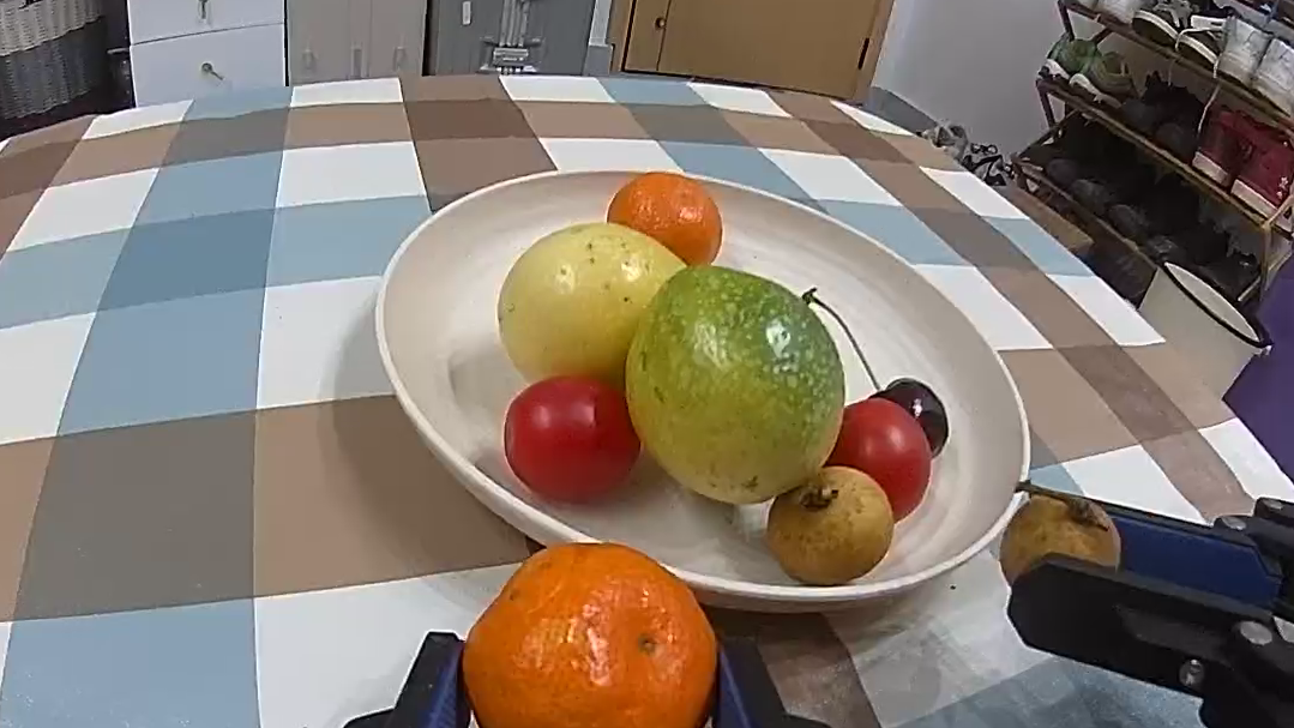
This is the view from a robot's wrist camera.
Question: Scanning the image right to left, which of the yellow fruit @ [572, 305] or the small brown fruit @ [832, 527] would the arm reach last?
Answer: the yellow fruit

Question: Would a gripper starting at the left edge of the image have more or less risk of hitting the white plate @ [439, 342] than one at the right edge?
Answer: more

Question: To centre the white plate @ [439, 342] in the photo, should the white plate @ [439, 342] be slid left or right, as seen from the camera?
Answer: right

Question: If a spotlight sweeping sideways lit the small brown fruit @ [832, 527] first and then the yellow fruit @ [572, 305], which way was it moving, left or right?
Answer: left

